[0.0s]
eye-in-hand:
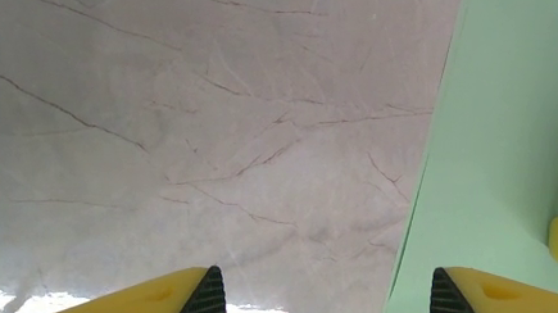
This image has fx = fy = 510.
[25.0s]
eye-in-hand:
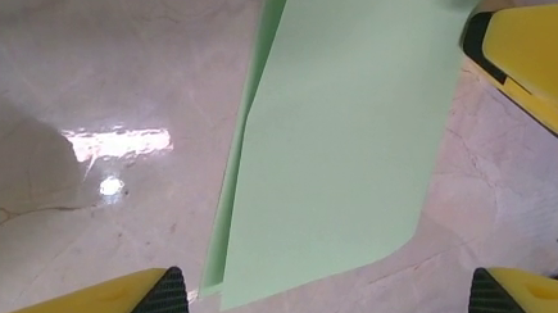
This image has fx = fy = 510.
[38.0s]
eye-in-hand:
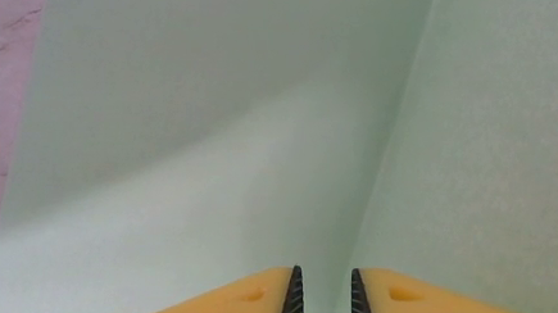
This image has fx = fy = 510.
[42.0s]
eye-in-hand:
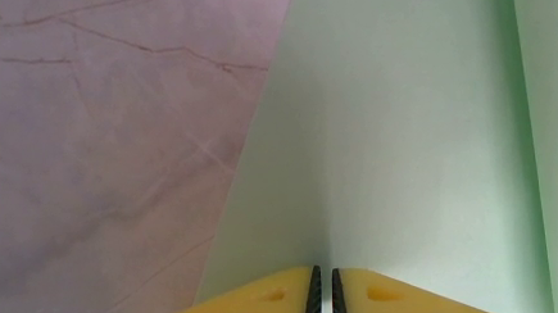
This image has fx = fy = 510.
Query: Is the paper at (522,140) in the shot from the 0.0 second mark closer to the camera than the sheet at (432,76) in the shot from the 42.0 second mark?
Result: No.
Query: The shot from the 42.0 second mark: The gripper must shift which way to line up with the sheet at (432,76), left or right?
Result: Right.
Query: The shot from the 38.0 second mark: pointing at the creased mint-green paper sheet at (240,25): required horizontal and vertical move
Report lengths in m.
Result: Left 0.020 meters / up 0.037 meters.
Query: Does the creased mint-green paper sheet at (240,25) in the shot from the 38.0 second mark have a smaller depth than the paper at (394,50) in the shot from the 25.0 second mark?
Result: Yes.
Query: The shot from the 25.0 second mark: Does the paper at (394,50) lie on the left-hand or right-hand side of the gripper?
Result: Right.
